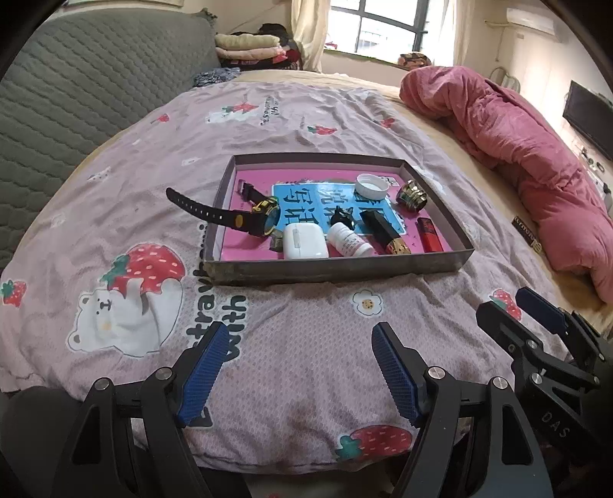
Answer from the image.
Operator: How far does the camera sit from the black clip at pixel (342, 215)?
[A] 0.20 metres
[B] 0.28 metres
[C] 0.14 metres
Robot: B
Operator: Estimate, in the real 3D scene, the distance from the shallow grey box tray at pixel (337, 266) to the spot at (326, 83).
[A] 1.27 metres
[B] 4.73 metres
[C] 3.05 metres
[D] 1.97 metres
Robot: A
Operator: Estimate how far from the lens the red lighter at pixel (431, 239) is.
[A] 0.27 metres
[B] 1.32 metres
[C] 0.77 metres
[D] 0.46 metres
Robot: A
Operator: Now determine: the gold cap at pixel (412, 195) or the white earbud case at pixel (305, 241), which is farther from the camera?
[A] the gold cap
[B] the white earbud case
Robot: A
Operator: Would the white cap at pixel (371, 187) be farther from the viewpoint than the shallow grey box tray at pixel (337, 266)?
[A] No
[B] Yes
Robot: B
Operator: What is the true 3D distance from the lilac strawberry-print sheet at pixel (307, 345) to the gold cap at pixel (412, 195)?
[A] 0.44 metres
[B] 0.25 metres
[C] 0.14 metres
[D] 0.78 metres
Robot: B
Operator: Taking depth into account, what's the distance between the black clip at pixel (342, 215) and the small white bottle at pixel (351, 245)?
[A] 0.04 metres
[B] 0.07 metres
Robot: B
